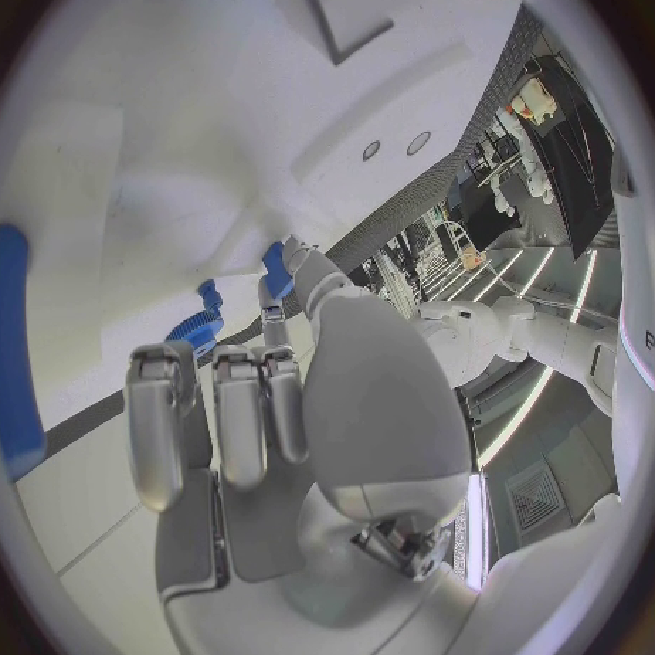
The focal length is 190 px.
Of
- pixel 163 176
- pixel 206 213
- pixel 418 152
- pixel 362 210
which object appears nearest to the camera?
pixel 163 176

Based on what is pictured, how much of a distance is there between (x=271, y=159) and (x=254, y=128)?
0.055 ft

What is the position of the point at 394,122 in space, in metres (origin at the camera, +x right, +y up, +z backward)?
(0.038, 0.090, -0.079)

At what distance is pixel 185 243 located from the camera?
0.229ft

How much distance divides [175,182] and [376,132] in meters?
0.097

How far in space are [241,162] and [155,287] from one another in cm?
6.8

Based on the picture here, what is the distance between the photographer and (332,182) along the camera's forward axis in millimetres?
105

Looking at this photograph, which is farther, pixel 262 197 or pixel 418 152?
pixel 418 152

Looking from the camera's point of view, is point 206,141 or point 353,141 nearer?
point 206,141

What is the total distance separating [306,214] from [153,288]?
0.334 ft

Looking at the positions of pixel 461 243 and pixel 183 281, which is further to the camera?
pixel 461 243

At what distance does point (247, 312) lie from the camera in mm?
232

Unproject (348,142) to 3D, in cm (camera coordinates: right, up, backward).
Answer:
(1.1, 7.5, -7.9)

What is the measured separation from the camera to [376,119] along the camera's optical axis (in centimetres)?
7.3

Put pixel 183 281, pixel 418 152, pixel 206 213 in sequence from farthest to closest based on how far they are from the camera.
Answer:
pixel 418 152 → pixel 183 281 → pixel 206 213

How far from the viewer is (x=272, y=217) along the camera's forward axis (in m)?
0.102

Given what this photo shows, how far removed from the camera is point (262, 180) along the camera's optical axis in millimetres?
73

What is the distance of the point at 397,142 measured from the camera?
97mm

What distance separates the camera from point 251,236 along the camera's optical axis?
104 millimetres

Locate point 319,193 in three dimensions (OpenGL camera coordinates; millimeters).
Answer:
(-4, 67, -108)

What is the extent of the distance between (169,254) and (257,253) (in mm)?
65

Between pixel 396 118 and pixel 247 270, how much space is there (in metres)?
0.130

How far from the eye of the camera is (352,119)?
0.222 feet
